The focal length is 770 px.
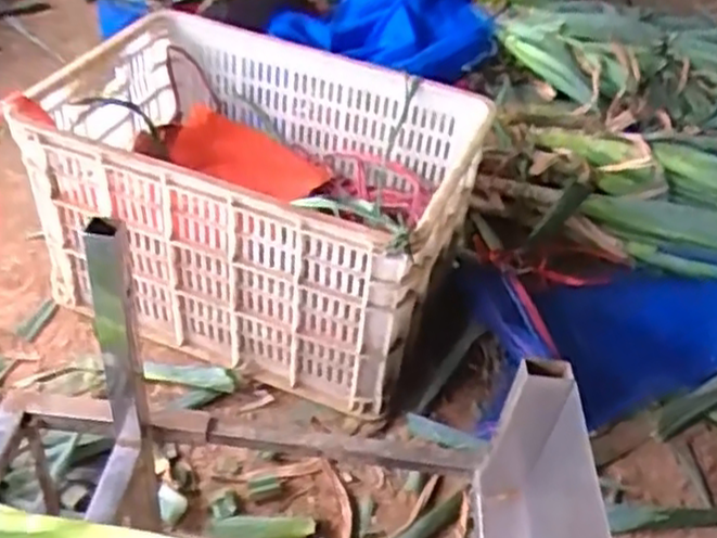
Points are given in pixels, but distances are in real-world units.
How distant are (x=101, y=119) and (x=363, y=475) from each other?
0.605 meters

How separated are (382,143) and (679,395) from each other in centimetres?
52.6

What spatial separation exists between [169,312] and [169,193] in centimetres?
19.6

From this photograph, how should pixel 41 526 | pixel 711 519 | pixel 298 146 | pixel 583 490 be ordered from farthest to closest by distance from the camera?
pixel 298 146, pixel 711 519, pixel 583 490, pixel 41 526

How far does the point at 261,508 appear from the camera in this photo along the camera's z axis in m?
0.888

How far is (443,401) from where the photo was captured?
0.994 meters

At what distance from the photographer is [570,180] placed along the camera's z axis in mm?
1196

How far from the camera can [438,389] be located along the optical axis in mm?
999

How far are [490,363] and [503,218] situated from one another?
0.954ft

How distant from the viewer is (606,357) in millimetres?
1036

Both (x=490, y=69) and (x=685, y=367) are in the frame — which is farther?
(x=490, y=69)

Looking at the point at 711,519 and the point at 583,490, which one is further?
the point at 711,519

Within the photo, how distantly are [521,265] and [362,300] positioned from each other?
44.0 centimetres

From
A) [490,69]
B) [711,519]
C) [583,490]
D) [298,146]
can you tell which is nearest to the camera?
[583,490]

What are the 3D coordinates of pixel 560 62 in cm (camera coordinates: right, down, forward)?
(36.3, -37.2, 139.4)

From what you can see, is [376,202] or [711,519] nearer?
[711,519]

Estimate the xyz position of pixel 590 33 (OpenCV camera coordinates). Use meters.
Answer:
(0.422, -0.428, 1.409)

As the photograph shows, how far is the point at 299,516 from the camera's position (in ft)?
2.836

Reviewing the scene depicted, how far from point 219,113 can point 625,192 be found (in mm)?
626

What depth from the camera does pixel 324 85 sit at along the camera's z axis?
1.029 meters

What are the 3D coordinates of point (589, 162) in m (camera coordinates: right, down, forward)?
(0.354, -0.164, 1.184)

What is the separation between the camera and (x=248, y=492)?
89.9 cm

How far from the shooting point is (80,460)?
908 mm
